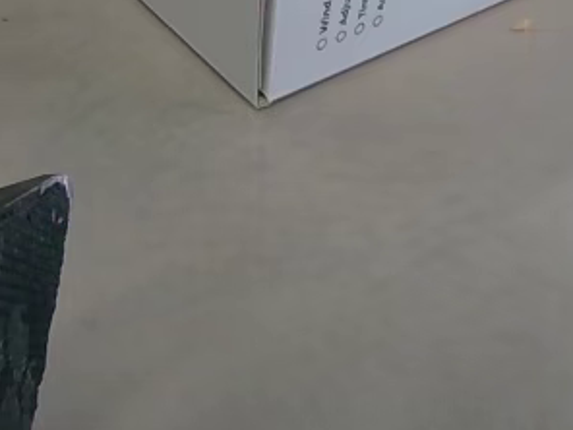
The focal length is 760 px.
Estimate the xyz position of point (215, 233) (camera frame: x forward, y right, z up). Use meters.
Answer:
(0.167, -0.016, -0.004)

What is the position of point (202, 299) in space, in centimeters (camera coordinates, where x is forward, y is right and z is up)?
(15.6, -1.7, -1.7)

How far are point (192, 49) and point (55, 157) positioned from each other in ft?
0.17

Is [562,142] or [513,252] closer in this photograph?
[513,252]

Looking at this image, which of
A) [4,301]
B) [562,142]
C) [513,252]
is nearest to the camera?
[4,301]

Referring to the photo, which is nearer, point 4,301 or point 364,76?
point 4,301

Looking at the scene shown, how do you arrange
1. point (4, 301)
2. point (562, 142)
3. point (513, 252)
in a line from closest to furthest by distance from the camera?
point (4, 301), point (513, 252), point (562, 142)

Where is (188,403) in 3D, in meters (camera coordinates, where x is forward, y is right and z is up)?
(0.139, -0.018, -0.033)

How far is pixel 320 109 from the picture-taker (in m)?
0.20

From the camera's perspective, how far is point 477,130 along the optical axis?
0.20 metres

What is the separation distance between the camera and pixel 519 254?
16.9cm

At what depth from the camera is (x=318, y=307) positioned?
0.16 metres

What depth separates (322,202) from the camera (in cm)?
17.6

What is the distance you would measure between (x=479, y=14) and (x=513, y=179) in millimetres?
73

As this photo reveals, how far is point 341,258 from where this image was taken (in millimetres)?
166

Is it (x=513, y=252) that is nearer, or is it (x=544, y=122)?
(x=513, y=252)

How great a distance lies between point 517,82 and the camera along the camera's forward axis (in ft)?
0.69

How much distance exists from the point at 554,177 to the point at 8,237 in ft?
0.47

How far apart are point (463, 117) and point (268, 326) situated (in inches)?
3.29

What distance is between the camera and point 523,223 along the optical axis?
6.93 inches

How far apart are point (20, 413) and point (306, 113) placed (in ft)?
0.42

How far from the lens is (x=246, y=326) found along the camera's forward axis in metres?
0.15

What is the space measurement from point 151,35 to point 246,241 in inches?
3.03
